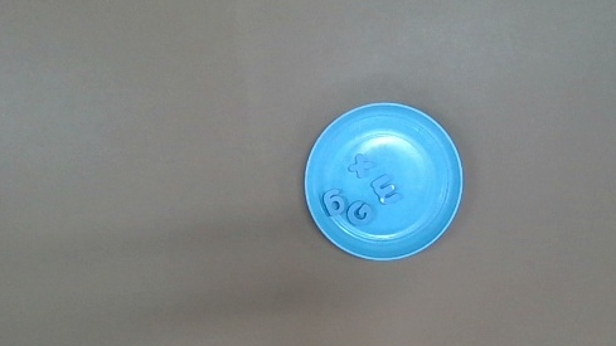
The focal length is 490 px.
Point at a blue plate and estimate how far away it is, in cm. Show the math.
Pixel: (383, 183)
Edges: (305, 181), (461, 181)
Span in pixels = 461 − 305 = 156 px
Physical span ≈ 19.6 cm
Distance = focal length × physical span / span in pixels = 490 × 19.6 / 156 = 61.6 cm
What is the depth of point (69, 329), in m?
0.686
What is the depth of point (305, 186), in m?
0.609
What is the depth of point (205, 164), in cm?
62.8
